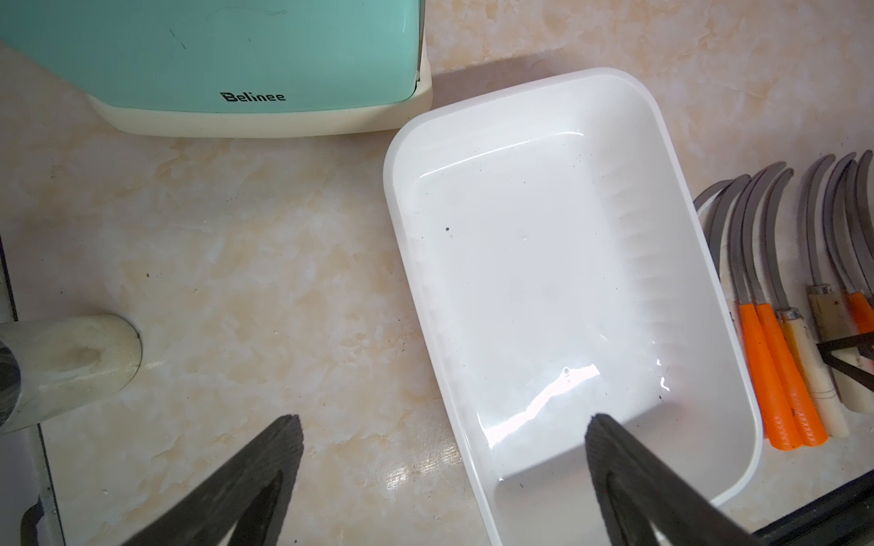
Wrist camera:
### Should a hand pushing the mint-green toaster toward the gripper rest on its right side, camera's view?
no

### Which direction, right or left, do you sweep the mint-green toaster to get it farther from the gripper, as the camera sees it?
left

